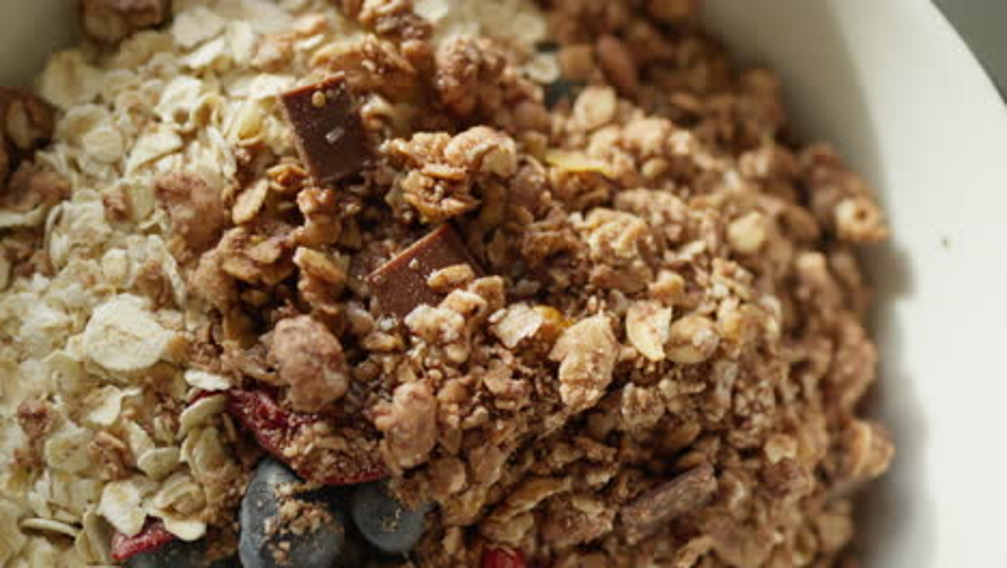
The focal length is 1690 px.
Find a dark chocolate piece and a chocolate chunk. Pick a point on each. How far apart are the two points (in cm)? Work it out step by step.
Dark chocolate piece: pixel (325, 130), depth ≈ 20.4 cm
Chocolate chunk: pixel (418, 270), depth ≈ 20.1 cm
Gap in the image plane ≈ 2.0 cm
Depth gap = 20.4 − 20.1 = 0.3 cm
Total distance = √(gap in the image plane² + depth gap²) = √(2.0² + 0.3²) = 2.0 cm
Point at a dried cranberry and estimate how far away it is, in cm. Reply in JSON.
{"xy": [300, 424], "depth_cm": 19.7}
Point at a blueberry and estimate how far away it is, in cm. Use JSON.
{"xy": [386, 519], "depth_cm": 19.9}
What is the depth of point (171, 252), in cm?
20.4
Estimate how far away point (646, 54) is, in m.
0.241
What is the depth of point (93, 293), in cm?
20.5
